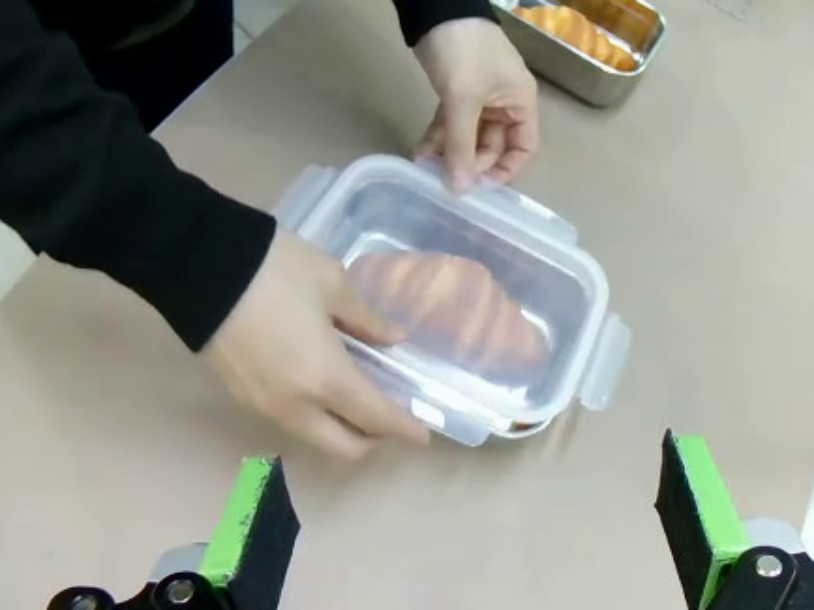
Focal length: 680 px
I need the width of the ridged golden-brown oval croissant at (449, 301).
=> In reality, the ridged golden-brown oval croissant at (449, 301) is 6.7 cm wide.
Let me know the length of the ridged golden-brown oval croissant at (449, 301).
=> The length of the ridged golden-brown oval croissant at (449, 301) is about 12.5 cm.
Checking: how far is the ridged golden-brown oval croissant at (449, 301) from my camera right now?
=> The distance from the camera to the ridged golden-brown oval croissant at (449, 301) is 42.5 cm.
